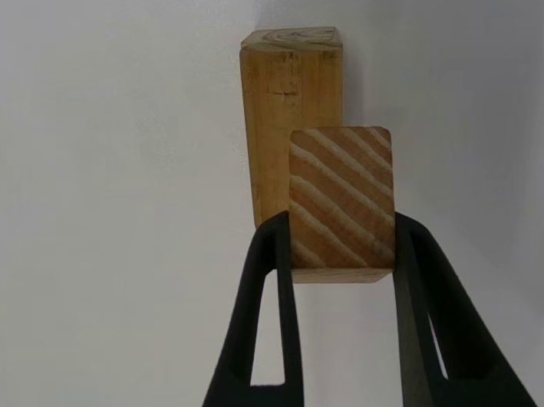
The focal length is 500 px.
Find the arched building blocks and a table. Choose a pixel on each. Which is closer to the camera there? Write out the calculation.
Arched building blocks: pixel (279, 123), depth ≈ 15.4 cm
Table: pixel (2, 237), depth ≈ 23.4 cm
Comparison: 15.4 < 23.4
Closer to the camera: arched building blocks
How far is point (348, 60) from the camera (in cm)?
18.0
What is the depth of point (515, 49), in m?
0.17
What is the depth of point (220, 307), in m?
0.25
